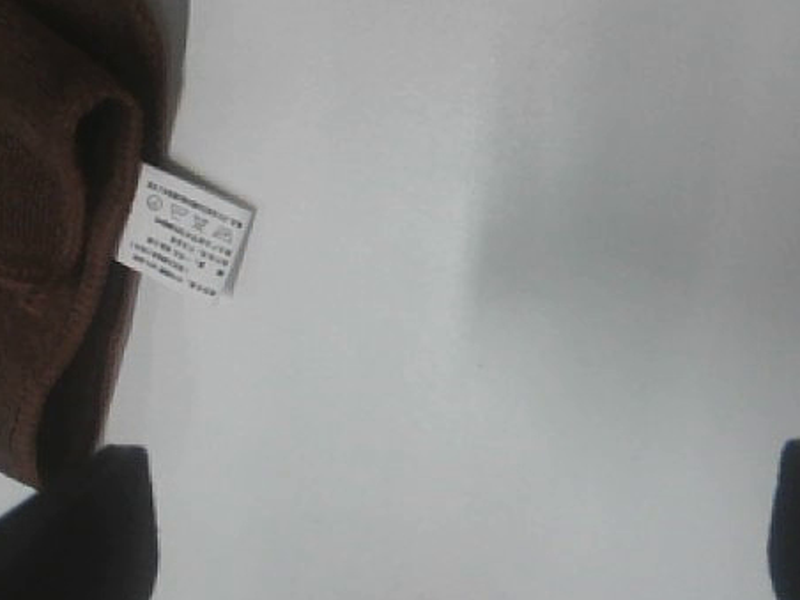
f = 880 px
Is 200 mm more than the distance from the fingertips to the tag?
Yes
